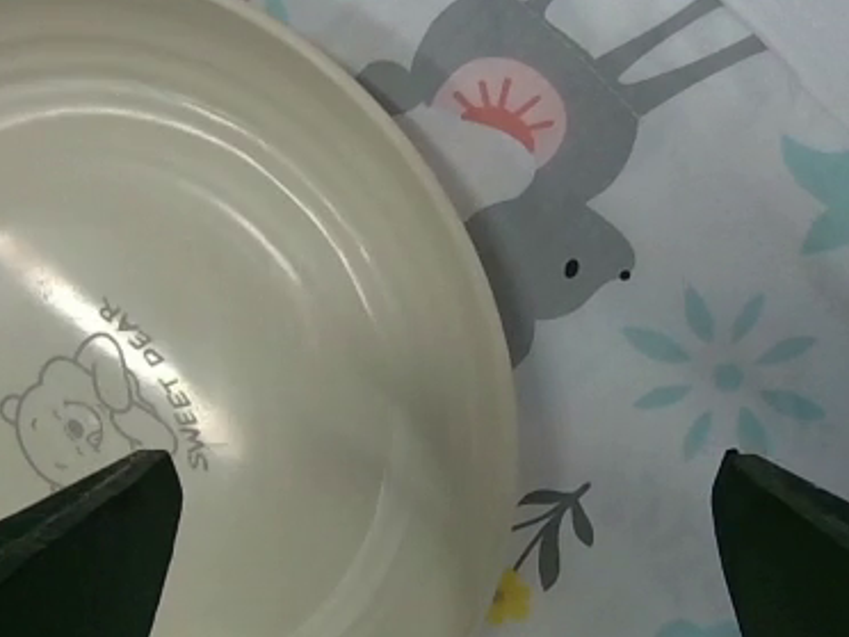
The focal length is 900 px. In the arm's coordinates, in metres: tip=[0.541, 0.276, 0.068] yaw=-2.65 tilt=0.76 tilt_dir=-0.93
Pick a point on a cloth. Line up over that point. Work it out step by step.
Cloth: at (717, 279)
Spot straight below the gripper: (477, 413)
Offset right in the picture ≈ 0.051 m
Offset up in the picture ≈ 0.030 m
Picture right, in the arm's axes = (cos(yaw), sin(yaw)) = (cos(-2.65), sin(-2.65)) = (-0.882, -0.472)
Picture up, in the arm's axes = (-sin(yaw), cos(yaw)) = (0.472, -0.882)
Move = offset right × picture right + offset up × picture up = 0.051 × (-0.882, -0.472) + 0.030 × (0.472, -0.882) = (-0.031, -0.051) m
New position = tip + move = (0.541, 0.276) + (-0.031, -0.051) = (0.510, 0.225) m
Length of the move = √((-0.031)² + (-0.051)²) = 0.060 m
Lined up before the move (within 0.02 m)? 0.060 ≥ 0.02, so no
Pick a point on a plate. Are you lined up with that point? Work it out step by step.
Plate: at (60, 218)
Spot straight below the gripper: (477, 413)
Offset right in the picture ≈ -0.099 m
Offset up in the picture ≈ 0.045 m
Picture right, in the arm's axes = (cos(yaw), sin(yaw)) = (cos(-2.65), sin(-2.65)) = (-0.882, -0.472)
Picture up, in the arm's axes = (-sin(yaw), cos(yaw)) = (0.472, -0.882)
Move = offset right × picture right + offset up × picture up = -0.099 × (-0.882, -0.472) + 0.045 × (0.472, -0.882) = (0.109, 0.007) m
New position = tip + move = (0.541, 0.276) + (0.109, 0.007) = (0.650, 0.283) m
Length of the move = √(0.109² + 0.007²) = 0.109 m
Lined up (within 0.02 m)? 0.109 ≥ 0.02, so no
